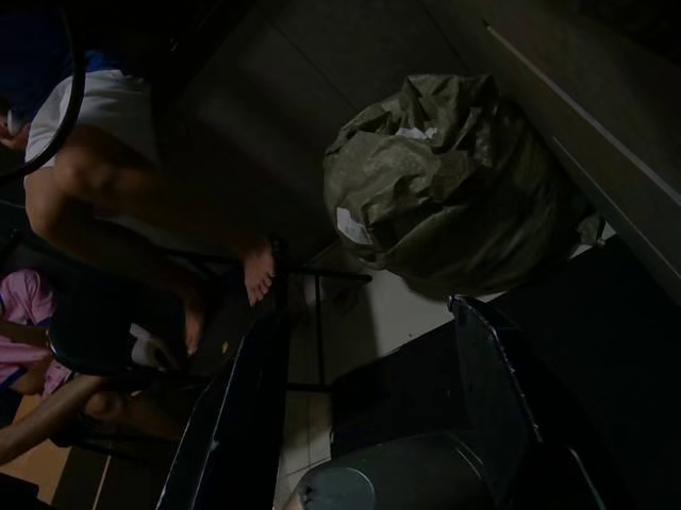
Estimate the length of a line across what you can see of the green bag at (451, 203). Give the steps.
Actual span: about 56.6 cm
Endpoints: (377, 102), (512, 286)
Span in the image = sqrt((512 - 377)^2 + (286 - 102)^2) = 228 px
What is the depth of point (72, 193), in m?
0.917
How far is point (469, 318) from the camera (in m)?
0.101
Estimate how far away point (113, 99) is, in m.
0.949
